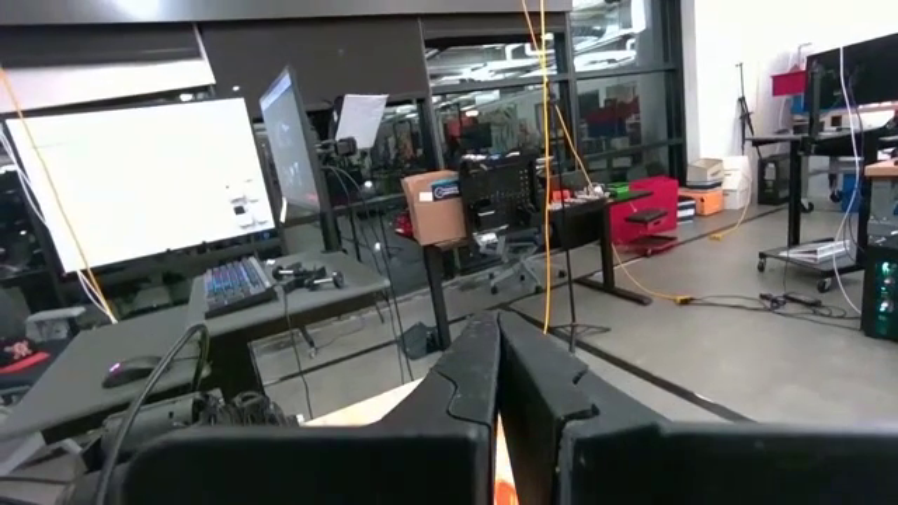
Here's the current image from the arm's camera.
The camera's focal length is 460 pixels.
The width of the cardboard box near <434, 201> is 10.9 inches.
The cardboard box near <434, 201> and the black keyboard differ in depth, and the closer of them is the black keyboard.
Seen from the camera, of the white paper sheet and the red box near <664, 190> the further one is the red box.
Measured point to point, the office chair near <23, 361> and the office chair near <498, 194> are 98.3 inches apart.
